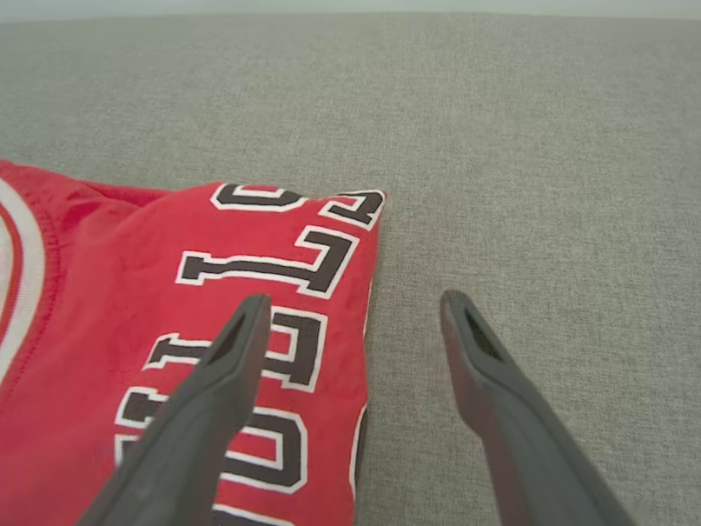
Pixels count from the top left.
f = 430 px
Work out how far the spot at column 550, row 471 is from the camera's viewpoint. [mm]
about 60 mm
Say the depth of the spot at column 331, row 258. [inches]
about 6.1 in
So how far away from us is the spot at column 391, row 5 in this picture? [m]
about 0.493 m
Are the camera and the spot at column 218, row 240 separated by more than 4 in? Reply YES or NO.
YES
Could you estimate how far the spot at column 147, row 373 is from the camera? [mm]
about 139 mm
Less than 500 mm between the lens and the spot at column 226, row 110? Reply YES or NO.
YES
